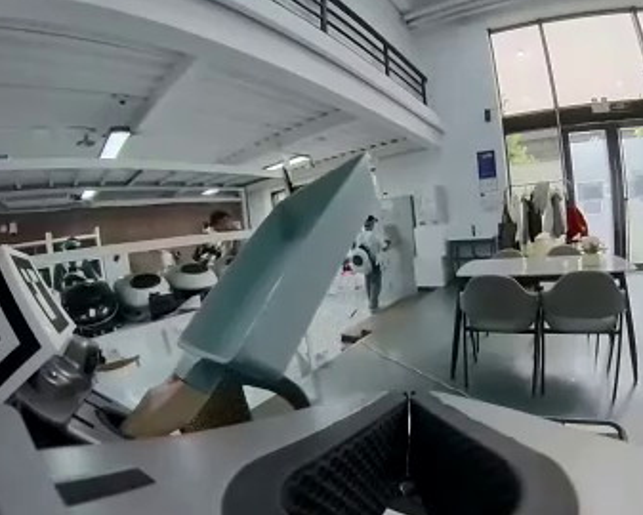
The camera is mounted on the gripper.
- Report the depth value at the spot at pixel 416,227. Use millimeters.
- Approximately 4663mm.
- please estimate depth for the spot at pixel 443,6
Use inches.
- Approximately 147.5in.
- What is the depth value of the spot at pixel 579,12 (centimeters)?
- Approximately 256.9cm.
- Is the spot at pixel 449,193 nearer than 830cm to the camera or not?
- Yes.
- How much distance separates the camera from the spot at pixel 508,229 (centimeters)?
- Approximately 376.6cm.
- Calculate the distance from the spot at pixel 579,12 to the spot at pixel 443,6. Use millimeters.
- Approximately 2402mm.
